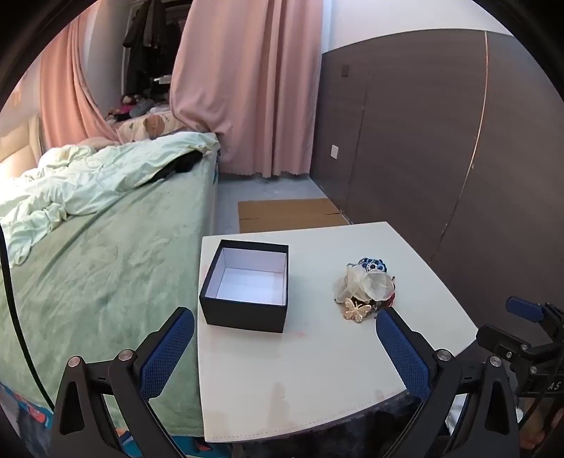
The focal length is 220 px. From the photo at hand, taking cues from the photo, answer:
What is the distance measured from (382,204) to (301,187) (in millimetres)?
861

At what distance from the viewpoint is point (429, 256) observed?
0.732 metres

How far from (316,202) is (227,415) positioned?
1.484 meters

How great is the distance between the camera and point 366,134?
1.031 meters

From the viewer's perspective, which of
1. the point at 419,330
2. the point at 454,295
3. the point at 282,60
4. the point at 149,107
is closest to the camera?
the point at 419,330

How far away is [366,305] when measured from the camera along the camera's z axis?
291 mm

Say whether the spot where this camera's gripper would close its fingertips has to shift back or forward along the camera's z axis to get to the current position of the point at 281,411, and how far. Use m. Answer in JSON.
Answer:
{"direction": "forward", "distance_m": 0.053}

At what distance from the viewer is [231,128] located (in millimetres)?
1465

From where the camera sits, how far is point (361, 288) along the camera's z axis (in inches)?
11.35

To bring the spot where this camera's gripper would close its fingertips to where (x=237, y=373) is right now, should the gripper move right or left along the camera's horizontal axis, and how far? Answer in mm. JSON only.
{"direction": "left", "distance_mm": 54}

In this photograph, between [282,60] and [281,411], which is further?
[282,60]

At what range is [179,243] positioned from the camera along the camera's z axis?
0.401 meters

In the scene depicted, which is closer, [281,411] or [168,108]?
[281,411]

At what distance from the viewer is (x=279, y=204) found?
58.30 inches

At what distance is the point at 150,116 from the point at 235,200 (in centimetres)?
105.9

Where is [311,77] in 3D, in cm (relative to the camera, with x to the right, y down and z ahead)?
(21.5, -129.6, 130.7)

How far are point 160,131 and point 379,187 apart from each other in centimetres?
165.1

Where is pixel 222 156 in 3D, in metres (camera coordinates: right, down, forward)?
(-0.488, -0.706, 1.589)

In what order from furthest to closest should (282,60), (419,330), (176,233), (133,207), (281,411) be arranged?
(282,60), (133,207), (176,233), (419,330), (281,411)

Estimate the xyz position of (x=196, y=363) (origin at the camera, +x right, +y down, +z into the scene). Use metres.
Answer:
(-0.108, 0.147, 0.224)

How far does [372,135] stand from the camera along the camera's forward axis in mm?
992

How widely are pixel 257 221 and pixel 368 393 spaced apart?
46.32 inches

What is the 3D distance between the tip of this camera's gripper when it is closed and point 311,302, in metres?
0.195

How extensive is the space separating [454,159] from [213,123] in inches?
60.38

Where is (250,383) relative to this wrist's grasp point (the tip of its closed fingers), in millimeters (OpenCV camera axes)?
(-38, 123, 78)

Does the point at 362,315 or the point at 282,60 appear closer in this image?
the point at 362,315

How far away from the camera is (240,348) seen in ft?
0.802
